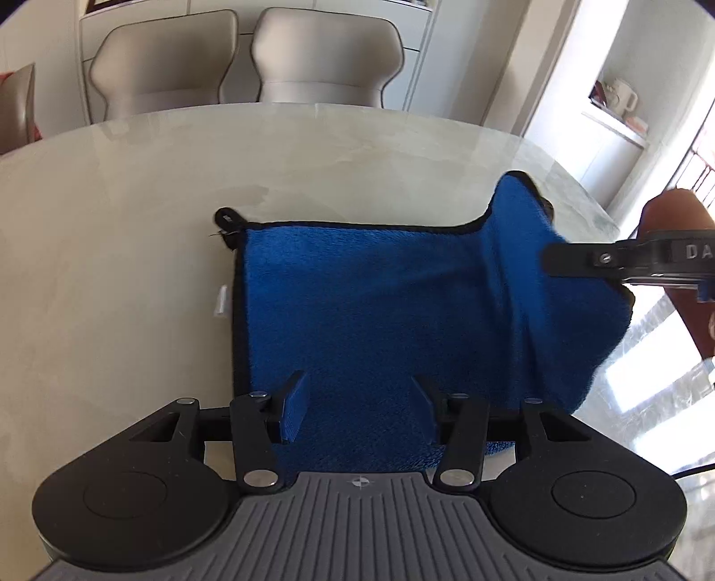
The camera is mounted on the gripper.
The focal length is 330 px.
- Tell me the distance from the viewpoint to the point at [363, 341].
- around 19.9 centimeters
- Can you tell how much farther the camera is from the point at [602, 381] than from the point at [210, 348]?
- around 4.4 centimeters
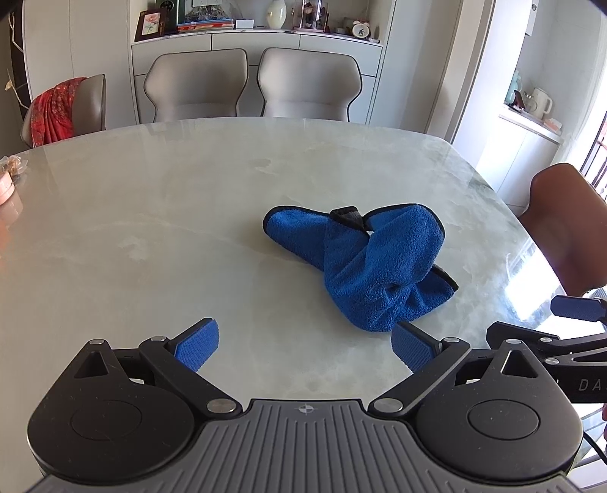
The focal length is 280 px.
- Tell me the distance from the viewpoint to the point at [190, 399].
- around 6.2 centimeters
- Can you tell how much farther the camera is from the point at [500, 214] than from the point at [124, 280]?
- around 22.8 centimeters
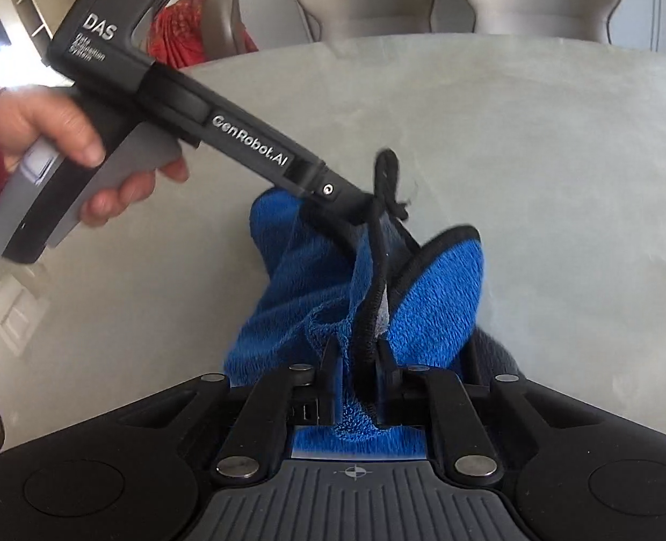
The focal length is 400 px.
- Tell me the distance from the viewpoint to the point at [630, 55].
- around 39.2 centimeters
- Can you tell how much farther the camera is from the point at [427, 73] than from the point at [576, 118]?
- around 13.1 centimeters
